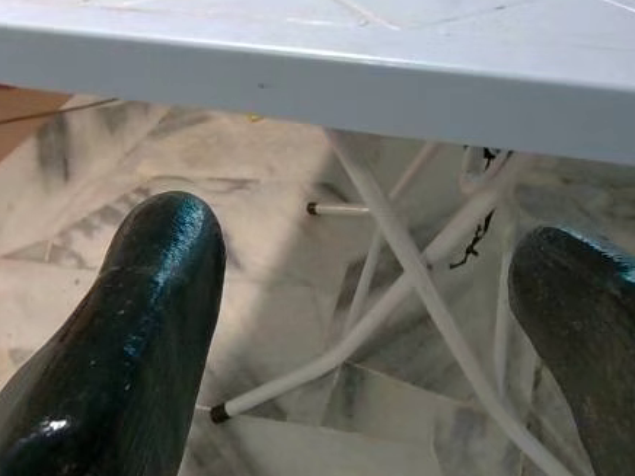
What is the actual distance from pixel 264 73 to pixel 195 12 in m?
0.062

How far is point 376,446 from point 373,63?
0.733 meters

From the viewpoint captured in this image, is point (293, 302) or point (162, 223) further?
point (293, 302)

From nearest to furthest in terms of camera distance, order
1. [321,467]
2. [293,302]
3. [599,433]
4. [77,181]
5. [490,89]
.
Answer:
[599,433] → [490,89] → [321,467] → [293,302] → [77,181]

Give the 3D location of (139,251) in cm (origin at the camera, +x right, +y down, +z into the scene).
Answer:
(-2.5, 0.2, 8.3)

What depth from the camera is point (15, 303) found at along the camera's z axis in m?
1.104

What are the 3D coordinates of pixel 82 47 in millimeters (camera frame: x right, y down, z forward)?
(-126, -102, 316)

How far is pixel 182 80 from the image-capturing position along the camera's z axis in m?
0.309

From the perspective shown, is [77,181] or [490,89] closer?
[490,89]

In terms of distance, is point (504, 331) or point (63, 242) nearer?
point (504, 331)

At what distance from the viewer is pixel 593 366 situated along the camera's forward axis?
0.262ft

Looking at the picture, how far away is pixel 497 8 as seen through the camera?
0.299 meters

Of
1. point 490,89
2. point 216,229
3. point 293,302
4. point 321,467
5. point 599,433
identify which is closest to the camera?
point 599,433

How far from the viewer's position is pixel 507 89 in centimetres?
25.4

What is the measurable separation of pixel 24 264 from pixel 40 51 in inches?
37.68

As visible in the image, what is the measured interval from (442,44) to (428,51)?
0.034 feet

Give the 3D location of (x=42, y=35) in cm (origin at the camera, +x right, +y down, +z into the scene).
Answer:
(-14.8, -11.0, 31.9)

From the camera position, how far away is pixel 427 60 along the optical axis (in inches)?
10.36

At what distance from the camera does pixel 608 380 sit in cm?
7.6

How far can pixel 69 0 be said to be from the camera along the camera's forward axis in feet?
1.105

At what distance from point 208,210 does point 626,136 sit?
218 millimetres

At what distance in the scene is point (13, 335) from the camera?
1055mm

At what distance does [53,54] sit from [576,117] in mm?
273
